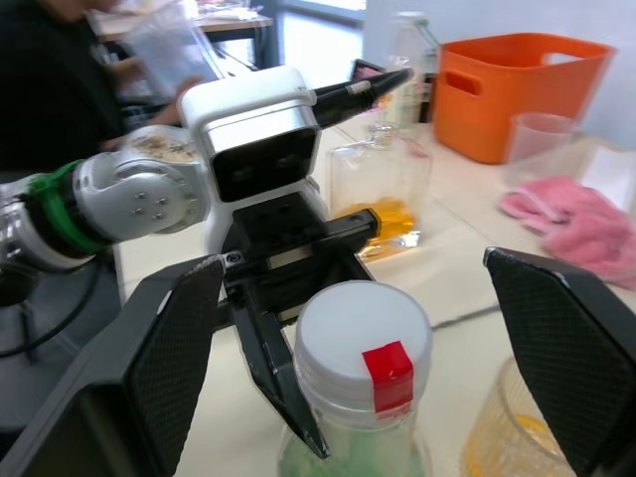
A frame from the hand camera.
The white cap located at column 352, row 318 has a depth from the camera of 10.2 cm.
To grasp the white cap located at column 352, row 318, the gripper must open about 3.4 cm.
